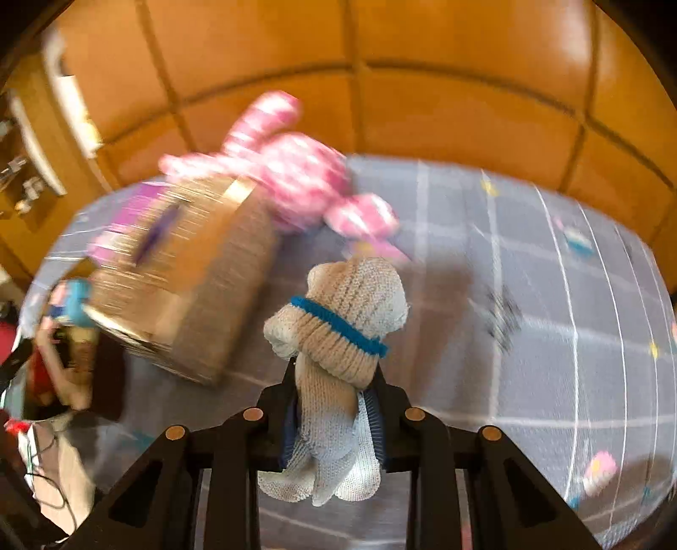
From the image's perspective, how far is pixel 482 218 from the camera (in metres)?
0.293

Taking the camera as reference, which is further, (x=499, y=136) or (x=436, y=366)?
(x=499, y=136)

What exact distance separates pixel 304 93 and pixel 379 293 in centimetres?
43.1

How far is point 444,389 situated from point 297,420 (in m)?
0.153

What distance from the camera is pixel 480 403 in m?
0.181

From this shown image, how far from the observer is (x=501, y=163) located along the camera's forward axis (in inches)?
14.04

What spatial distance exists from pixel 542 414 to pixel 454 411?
9.4 cm

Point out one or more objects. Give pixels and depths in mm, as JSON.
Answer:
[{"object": "bed", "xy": [529, 296], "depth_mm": 226}, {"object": "rolled beige-and-grey knit sock", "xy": [347, 304], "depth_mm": 104}, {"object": "pink-and-white spotted plush", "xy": [295, 169], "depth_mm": 221}, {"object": "gold box", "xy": [190, 287], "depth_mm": 149}]

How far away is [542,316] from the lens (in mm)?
211

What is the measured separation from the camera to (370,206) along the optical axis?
248 millimetres

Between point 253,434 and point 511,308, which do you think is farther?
point 511,308

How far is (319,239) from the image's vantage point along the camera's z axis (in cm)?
28.6

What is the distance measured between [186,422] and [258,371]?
0.294ft

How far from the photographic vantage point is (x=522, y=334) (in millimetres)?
206

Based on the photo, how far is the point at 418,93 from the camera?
310 mm

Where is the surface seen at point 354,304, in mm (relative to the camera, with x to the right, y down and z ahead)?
(9, 4, 104)

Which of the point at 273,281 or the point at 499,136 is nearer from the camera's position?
the point at 273,281

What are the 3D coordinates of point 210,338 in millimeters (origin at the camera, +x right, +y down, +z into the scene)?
(-90, 33, 177)
